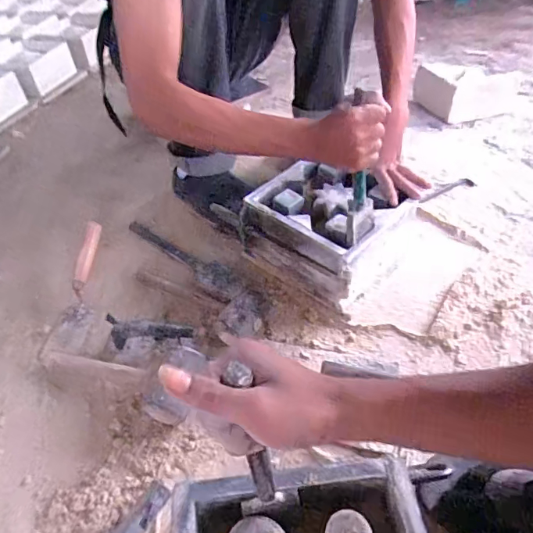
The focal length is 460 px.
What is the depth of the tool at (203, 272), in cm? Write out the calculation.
Edge pixels: (129, 229), (240, 288)
True span parallel to the image plane ≈ 24.5 cm
Apparent span = √((240 − 129)² + (288 − 229)²) = 126 px
Depth = focal length × true span ÷ apparent span = 460 × 24.5 ÷ 126 = 89.4 cm
